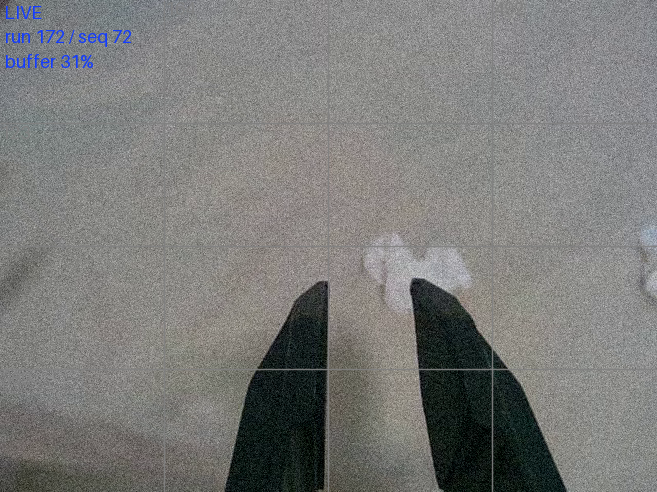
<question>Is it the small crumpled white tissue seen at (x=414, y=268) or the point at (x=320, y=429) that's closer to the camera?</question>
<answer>the point at (x=320, y=429)</answer>
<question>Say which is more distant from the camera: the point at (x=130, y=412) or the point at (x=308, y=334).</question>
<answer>the point at (x=130, y=412)</answer>
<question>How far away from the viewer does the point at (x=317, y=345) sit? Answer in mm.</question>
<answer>78 millimetres</answer>
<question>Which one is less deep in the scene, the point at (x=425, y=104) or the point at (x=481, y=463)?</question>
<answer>the point at (x=481, y=463)</answer>
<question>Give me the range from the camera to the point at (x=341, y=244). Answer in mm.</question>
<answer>313 millimetres</answer>
